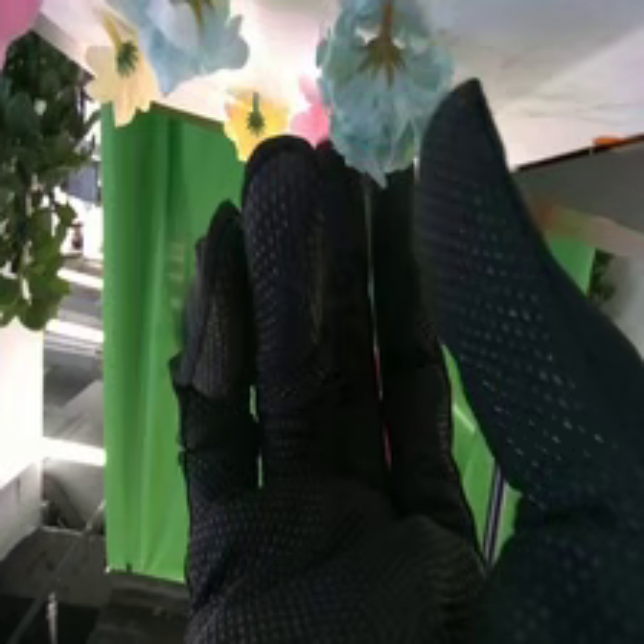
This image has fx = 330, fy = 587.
1. is the paler yellow flower near column 125, row 61 more distant from the lens than pixel column 263, row 99
Write 1 for yes and 0 for no.
0
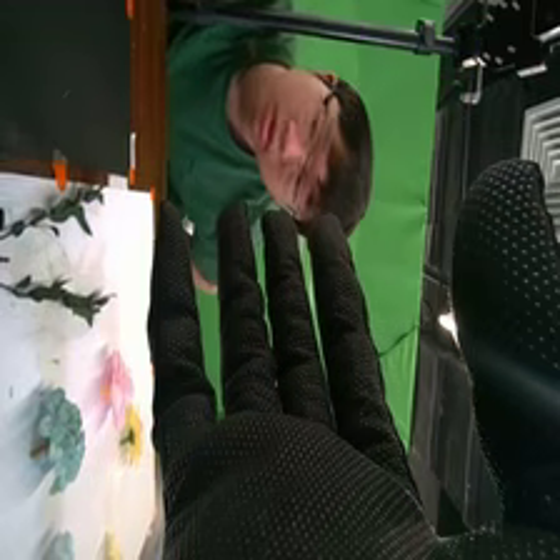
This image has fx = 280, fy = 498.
2. is the yellow flower near column 131, row 436 more distant from the lens than the blue-green flower near column 61, row 438
Write 1 for yes and 0 for no.
1
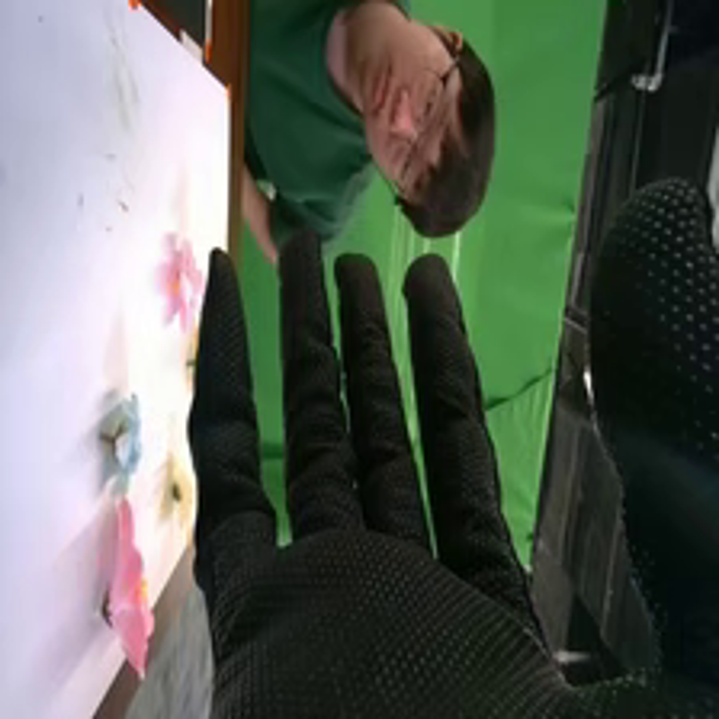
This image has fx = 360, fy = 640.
3. is the pink flower near column 129, row 589 more distant from the lens than pixel column 550, row 62
Write 1 for yes and 0 for no.
0
